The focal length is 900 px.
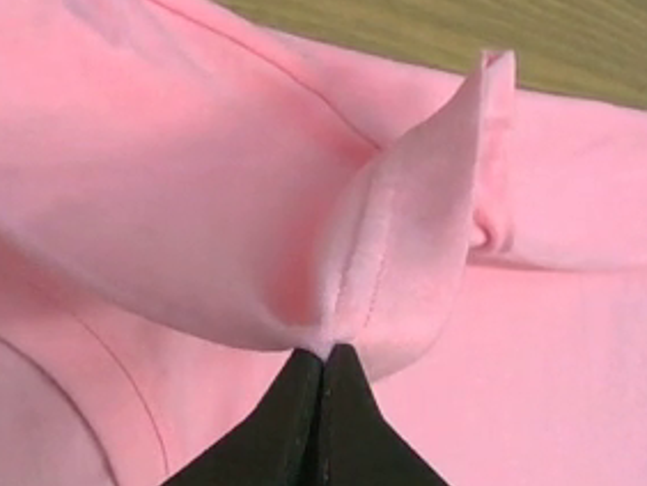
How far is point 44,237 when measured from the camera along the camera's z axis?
211mm

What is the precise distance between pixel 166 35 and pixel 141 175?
4.2 centimetres

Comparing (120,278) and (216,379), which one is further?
(216,379)

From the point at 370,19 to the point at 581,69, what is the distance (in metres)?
0.14

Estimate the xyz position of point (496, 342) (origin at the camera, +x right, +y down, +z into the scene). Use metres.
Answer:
(0.069, 0.040, 0.354)

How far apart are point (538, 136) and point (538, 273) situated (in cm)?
5.8

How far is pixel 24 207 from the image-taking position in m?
0.21

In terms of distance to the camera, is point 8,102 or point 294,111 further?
point 294,111

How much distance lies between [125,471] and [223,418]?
3.5 centimetres

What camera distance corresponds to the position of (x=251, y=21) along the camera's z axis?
28.0 cm

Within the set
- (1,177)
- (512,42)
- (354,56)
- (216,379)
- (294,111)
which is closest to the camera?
(1,177)

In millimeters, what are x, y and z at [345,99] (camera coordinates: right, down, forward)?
(7, -47, 296)

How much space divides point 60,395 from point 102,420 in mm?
13

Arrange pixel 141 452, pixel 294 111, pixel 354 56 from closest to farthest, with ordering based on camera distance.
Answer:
1. pixel 141 452
2. pixel 294 111
3. pixel 354 56

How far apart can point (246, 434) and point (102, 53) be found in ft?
0.50

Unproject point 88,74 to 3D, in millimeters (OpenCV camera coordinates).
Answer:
(-59, -42, 227)

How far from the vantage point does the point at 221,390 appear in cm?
26.0

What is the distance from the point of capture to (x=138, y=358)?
0.794 ft

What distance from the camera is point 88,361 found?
23.2 cm

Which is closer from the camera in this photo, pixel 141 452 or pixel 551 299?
pixel 141 452

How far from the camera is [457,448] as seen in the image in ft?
1.09

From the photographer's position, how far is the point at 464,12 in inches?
13.99

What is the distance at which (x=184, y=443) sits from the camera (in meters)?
0.25
